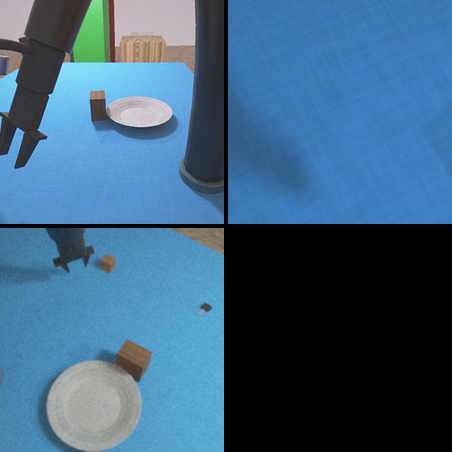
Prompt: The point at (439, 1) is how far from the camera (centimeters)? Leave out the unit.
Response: 28.8

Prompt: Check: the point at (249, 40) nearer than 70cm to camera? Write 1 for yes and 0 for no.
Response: 1

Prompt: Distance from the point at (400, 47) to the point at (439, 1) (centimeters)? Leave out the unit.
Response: 4.6

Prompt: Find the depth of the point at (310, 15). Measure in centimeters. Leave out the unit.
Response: 27.3

